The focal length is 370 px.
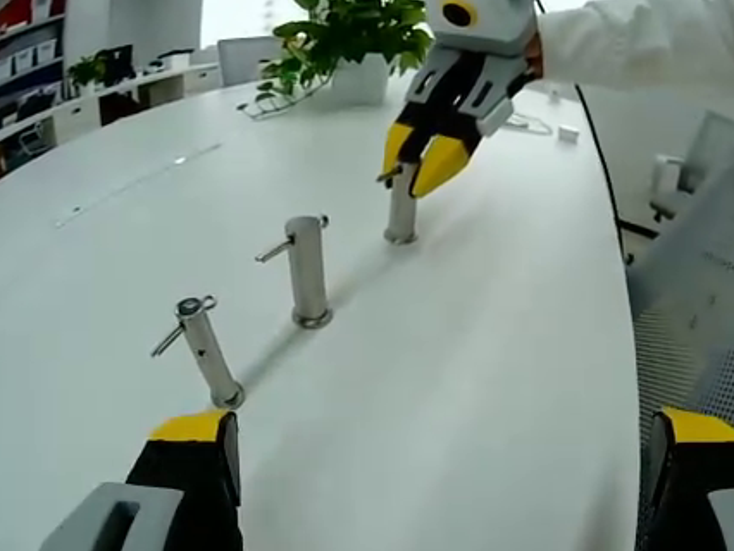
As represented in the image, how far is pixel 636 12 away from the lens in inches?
7.43

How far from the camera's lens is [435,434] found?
0.536ft

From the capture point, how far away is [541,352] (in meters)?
0.204

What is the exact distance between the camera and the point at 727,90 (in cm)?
19.1

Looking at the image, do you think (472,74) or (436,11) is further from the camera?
(472,74)

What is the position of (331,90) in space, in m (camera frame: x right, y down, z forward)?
(-0.098, -0.428, 0.778)

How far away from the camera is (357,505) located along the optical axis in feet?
0.442

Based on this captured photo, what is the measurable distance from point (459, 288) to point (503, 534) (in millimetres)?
171

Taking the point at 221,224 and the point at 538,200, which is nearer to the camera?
the point at 221,224

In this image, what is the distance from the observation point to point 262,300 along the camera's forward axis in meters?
0.242

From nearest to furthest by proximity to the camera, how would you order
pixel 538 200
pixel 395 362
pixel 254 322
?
1. pixel 395 362
2. pixel 254 322
3. pixel 538 200

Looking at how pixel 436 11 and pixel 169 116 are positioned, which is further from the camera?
pixel 169 116

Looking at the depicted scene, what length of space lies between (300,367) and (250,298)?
0.231 feet

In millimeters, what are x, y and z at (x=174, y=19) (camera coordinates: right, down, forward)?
(-2667, -3121, 3343)

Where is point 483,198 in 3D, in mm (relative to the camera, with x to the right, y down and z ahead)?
(127, -85, 383)

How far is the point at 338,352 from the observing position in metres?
0.207

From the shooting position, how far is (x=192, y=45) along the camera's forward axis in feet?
11.146

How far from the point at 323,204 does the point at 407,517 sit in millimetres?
293

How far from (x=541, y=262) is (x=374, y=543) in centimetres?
25.1

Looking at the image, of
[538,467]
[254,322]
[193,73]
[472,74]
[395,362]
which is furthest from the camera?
[193,73]

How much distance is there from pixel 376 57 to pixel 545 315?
0.703 m

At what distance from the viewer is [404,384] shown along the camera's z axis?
0.618 feet

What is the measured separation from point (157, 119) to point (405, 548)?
0.969 metres
